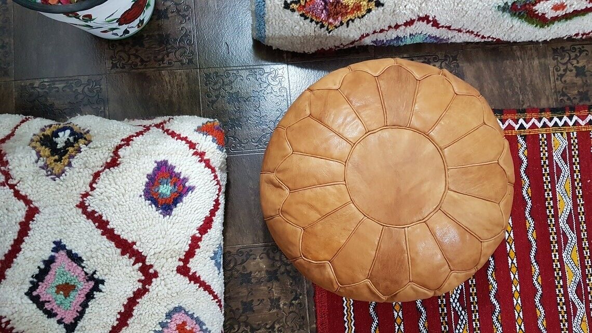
Measured across, the tan leather pouf at column 388, row 181 comes to fifty-two centimetres.
The tan leather pouf at column 388, row 181 has a depth from the camera of one hundred six centimetres.
